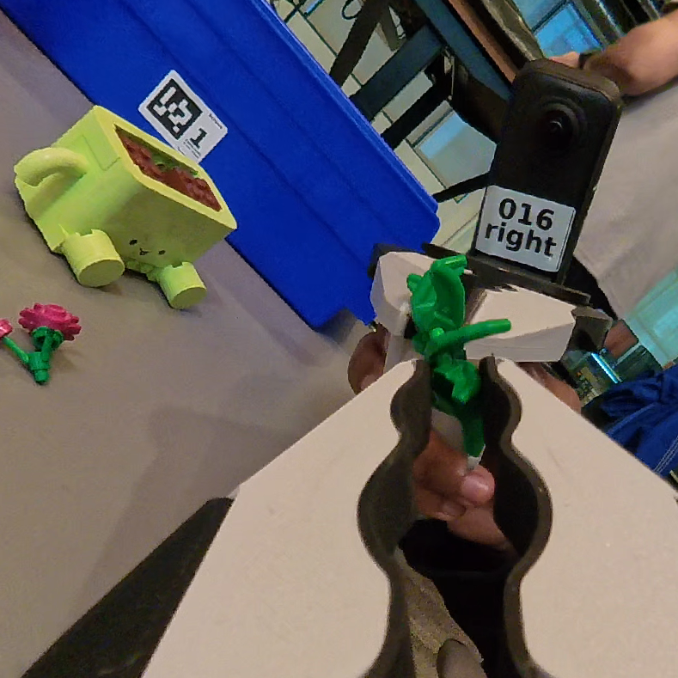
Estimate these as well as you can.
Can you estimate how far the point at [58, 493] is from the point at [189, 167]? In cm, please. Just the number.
16.9
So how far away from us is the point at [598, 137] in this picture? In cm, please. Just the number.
27.6
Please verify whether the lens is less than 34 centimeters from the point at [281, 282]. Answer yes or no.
no
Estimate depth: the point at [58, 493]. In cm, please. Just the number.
18.1
